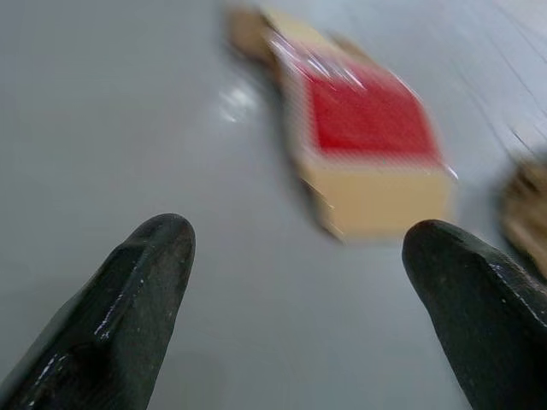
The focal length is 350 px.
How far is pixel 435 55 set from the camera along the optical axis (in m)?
0.305

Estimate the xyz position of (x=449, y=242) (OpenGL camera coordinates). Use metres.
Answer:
(0.041, -0.009, -0.082)

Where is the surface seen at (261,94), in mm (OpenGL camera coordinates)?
(-7, 58, -182)

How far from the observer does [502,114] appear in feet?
0.949

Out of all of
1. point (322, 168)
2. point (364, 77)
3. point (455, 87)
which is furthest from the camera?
point (455, 87)

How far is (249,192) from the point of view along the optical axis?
0.143m

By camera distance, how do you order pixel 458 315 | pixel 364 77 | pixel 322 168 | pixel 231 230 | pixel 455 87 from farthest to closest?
pixel 455 87 → pixel 364 77 → pixel 322 168 → pixel 231 230 → pixel 458 315

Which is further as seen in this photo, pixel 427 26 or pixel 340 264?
pixel 427 26

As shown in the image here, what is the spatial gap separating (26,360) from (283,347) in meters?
0.069

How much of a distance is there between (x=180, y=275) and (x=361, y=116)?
127mm

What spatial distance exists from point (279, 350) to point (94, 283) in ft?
0.202

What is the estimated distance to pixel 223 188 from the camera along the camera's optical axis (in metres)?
0.137

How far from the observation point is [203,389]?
0.291ft

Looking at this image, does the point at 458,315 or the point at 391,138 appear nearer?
the point at 458,315

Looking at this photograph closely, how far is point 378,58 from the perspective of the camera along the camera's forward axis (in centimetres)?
25.7

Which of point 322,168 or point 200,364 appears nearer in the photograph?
point 200,364

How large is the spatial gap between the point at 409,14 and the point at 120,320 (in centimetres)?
37.9

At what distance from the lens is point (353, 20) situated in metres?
0.279

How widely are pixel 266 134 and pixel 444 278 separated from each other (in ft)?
0.356

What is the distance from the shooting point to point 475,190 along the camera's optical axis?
21.0 cm

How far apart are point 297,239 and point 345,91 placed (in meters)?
0.092

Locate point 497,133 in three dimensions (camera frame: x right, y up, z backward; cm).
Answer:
(16.9, 5.5, -26.4)

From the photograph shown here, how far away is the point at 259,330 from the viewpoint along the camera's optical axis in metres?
0.108
